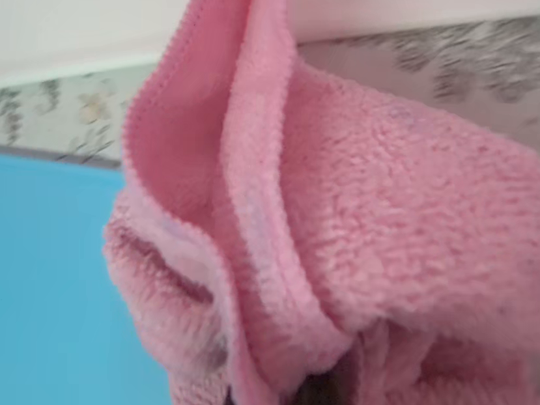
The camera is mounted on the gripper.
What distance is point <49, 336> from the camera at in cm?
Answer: 14 centimetres
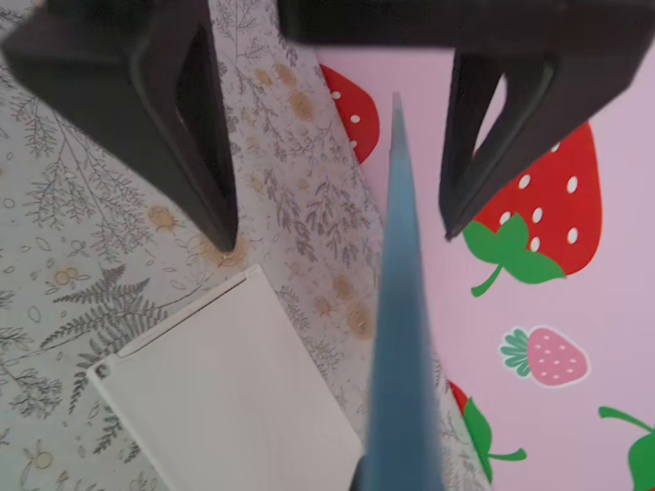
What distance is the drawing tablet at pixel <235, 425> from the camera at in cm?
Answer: 37 centimetres
